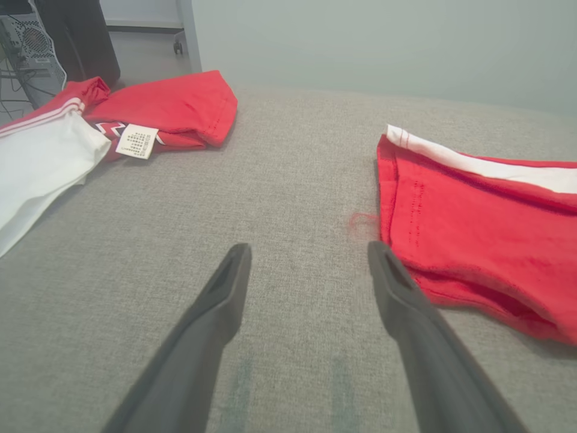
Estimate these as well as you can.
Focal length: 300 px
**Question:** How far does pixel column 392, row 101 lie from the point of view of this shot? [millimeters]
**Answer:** 375 millimeters from the camera.

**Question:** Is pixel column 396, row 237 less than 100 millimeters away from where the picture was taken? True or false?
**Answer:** False

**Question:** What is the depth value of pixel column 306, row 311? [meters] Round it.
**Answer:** Its depth is about 0.17 meters.

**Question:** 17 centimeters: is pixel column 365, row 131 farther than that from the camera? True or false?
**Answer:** True

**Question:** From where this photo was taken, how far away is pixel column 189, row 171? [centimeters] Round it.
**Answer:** Roughly 25 centimeters from the viewpoint.

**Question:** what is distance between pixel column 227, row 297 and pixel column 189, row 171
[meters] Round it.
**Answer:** Somewhere around 0.19 meters.

